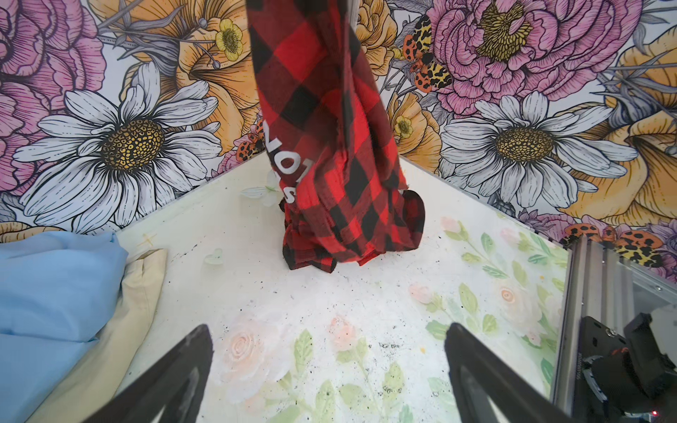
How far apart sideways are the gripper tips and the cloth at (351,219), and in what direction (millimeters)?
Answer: Best guess: 27 millimeters right.
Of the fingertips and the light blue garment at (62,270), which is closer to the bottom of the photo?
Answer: The fingertips are nearer the bottom of the photo than the light blue garment at (62,270).
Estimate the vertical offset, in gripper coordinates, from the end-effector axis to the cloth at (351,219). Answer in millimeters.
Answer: It's 55 millimeters down.
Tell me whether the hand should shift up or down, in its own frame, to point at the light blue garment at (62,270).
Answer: You'd move down.
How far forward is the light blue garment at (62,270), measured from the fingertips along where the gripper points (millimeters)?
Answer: Estimated 180 millimeters.
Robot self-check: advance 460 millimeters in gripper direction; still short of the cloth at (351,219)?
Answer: no
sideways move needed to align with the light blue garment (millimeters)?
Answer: That's 344 millimeters left.
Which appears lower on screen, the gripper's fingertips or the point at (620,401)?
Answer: The point at (620,401) is lower in the picture.
